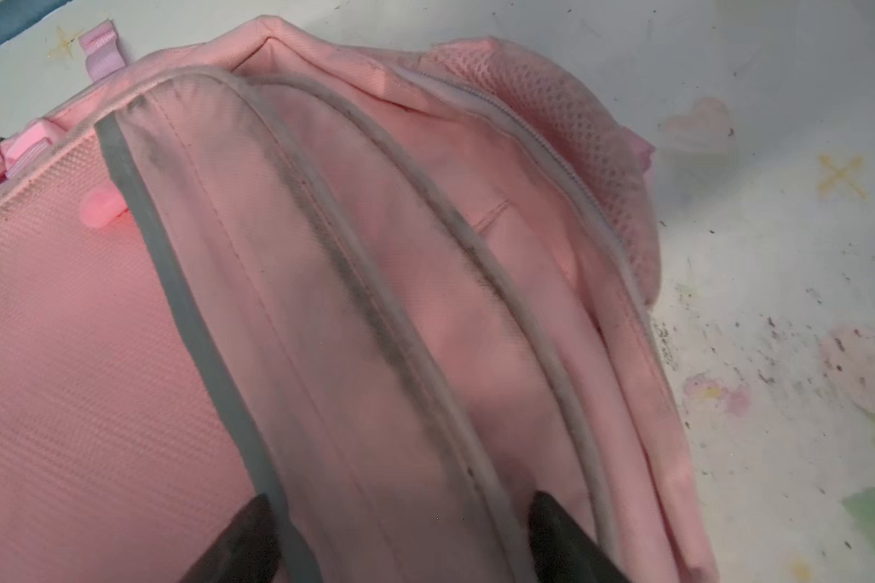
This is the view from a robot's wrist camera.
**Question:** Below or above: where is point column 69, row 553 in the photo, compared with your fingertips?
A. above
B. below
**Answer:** B. below

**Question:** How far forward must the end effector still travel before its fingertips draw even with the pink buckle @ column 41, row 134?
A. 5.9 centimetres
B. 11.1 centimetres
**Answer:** B. 11.1 centimetres

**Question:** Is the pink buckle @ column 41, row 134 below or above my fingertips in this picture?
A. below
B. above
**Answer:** B. above

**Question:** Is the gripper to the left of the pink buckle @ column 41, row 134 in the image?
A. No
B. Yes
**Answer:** A. No

